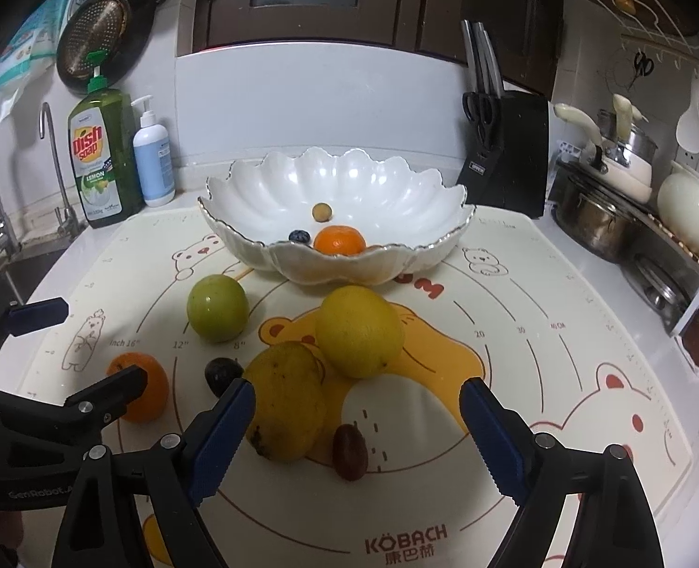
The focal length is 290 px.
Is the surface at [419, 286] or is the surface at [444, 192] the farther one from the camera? surface at [444, 192]
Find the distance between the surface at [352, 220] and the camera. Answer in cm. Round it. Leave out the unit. 35
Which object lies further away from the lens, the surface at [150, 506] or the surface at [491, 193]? surface at [491, 193]
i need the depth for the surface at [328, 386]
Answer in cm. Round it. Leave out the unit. 18
